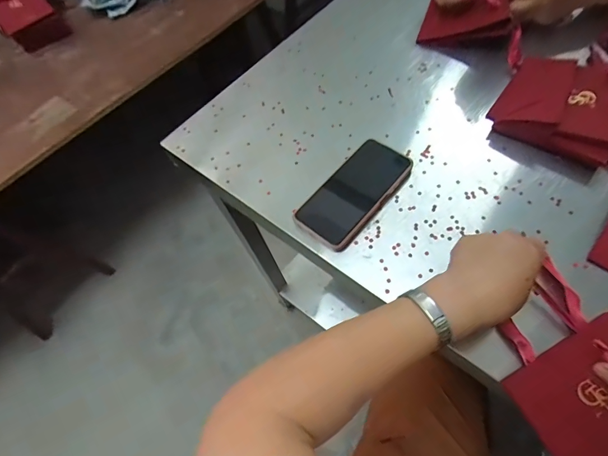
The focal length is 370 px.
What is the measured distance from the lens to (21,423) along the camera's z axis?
51.04 inches

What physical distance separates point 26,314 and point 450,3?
1499mm

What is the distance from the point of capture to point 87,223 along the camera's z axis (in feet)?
4.495

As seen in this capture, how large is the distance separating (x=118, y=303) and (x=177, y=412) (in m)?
0.478

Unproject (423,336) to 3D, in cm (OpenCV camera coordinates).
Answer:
(9.3, 8.4, 28.0)

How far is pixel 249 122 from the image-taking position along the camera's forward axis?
575 mm

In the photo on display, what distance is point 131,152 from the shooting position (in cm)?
135.8

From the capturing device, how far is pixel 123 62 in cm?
114.9

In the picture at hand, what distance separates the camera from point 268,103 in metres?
0.587

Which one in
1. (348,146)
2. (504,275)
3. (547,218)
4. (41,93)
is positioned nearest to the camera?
(504,275)

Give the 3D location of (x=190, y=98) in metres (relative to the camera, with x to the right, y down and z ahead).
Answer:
(-0.415, -0.477, 1.416)

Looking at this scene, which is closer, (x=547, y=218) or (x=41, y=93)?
(x=547, y=218)

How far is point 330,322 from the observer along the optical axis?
1.038 m

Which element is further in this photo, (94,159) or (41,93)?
(94,159)

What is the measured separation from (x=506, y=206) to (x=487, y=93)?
7.85 inches

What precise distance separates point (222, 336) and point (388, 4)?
1.036 m

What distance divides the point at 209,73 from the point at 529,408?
4.660ft

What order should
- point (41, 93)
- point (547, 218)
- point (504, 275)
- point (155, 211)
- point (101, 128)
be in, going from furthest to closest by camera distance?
point (155, 211)
point (101, 128)
point (41, 93)
point (547, 218)
point (504, 275)

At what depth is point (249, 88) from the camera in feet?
1.996

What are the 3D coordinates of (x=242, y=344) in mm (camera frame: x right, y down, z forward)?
(-192, 375, 1215)

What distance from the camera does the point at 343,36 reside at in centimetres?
64.5

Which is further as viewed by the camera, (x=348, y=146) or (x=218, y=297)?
(x=218, y=297)

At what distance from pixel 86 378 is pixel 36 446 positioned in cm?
22.3
